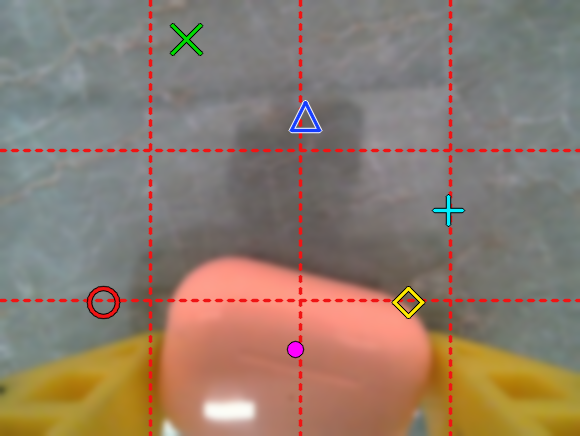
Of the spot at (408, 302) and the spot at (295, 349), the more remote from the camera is the spot at (408, 302).
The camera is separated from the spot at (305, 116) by 3 in.
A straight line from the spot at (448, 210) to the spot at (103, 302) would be 4 in long.
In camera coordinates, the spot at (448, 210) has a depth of 3 in.
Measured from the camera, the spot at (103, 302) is 4 in away.
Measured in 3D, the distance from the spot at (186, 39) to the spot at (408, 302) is 3 in.
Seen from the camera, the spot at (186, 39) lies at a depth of 3 in.
